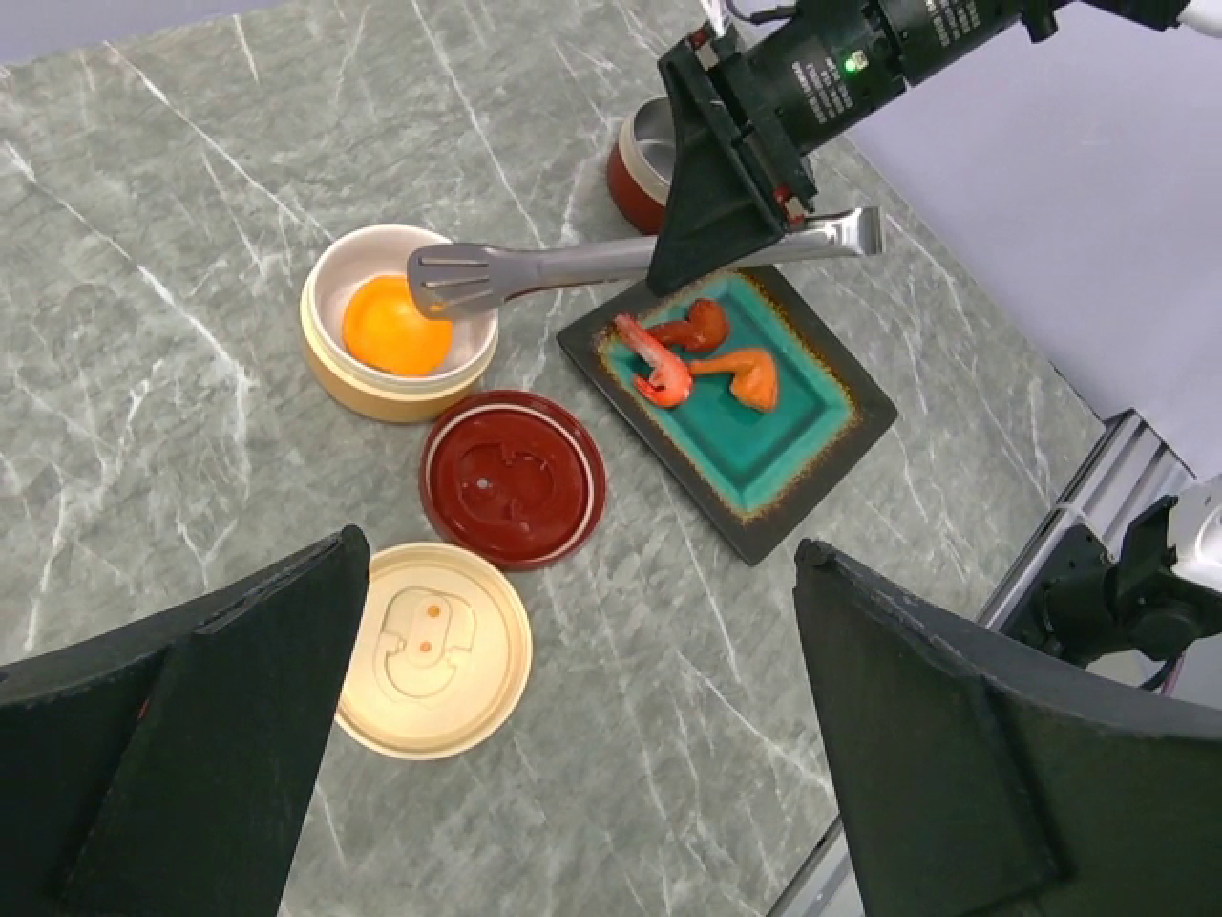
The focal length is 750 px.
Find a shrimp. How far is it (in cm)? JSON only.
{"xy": [669, 386], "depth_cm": 53.2}
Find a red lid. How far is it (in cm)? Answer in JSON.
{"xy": [510, 469], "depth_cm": 47.9}
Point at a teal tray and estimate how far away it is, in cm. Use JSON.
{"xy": [757, 469], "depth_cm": 54.3}
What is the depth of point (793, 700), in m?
0.495
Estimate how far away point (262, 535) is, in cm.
41.6
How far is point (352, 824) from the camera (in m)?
0.378
